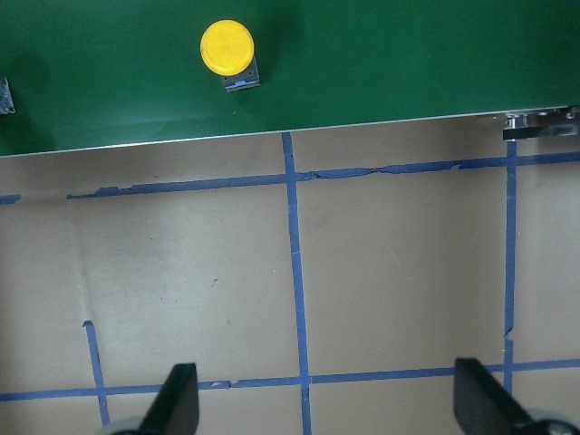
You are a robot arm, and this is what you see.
Operator: Please report the distance between the lens and the point at <98, 100>. Answer in inches. Round it.
Robot: 15 inches
Operator: Estimate depth: the yellow button near <227, 48>. Answer in inches. Round it.
Robot: 13 inches
Operator: How do the point at <48, 301> and the point at <80, 28> compare, which is closer to the camera?
Robot: the point at <80, 28>
Operator: Can you estimate how far the point at <45, 72> is from the yellow button near <227, 48> in inches? Round it.
Robot: 7 inches
Operator: Need the farther of the point at <45, 72> and the point at <27, 195> from the camera.
Robot: the point at <27, 195>
